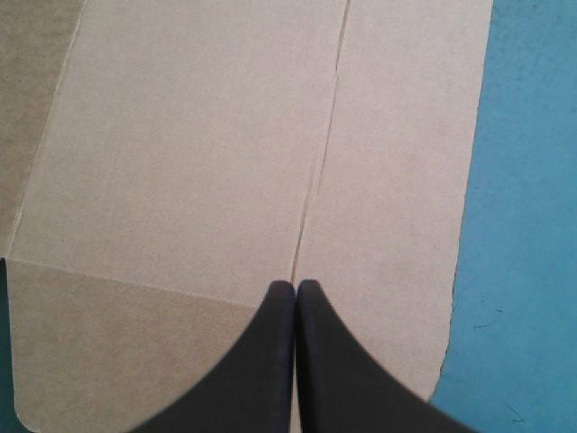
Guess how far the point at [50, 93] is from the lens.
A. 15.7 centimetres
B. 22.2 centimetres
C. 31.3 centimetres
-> C
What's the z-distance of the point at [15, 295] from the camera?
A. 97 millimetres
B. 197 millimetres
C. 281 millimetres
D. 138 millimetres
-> C
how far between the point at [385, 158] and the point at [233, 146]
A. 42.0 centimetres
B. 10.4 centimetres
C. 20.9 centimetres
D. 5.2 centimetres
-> B
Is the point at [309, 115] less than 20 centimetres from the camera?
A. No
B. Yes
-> A
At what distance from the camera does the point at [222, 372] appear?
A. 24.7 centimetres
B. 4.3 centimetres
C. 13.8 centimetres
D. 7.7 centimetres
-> D
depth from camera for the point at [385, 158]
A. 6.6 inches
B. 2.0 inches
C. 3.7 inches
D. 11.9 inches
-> D
